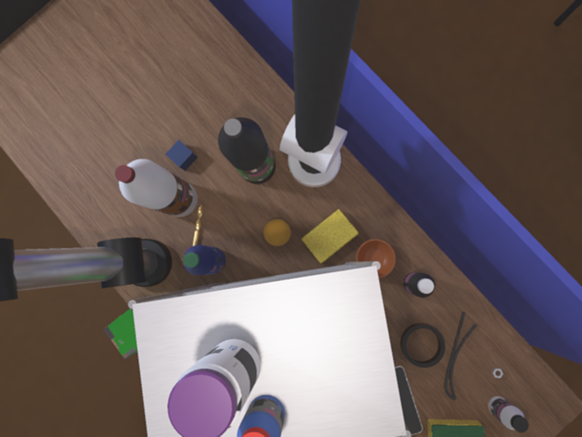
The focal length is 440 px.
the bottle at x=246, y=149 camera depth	31.8 inches
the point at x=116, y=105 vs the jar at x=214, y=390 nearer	the jar at x=214, y=390
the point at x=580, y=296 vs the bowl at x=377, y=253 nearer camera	the point at x=580, y=296
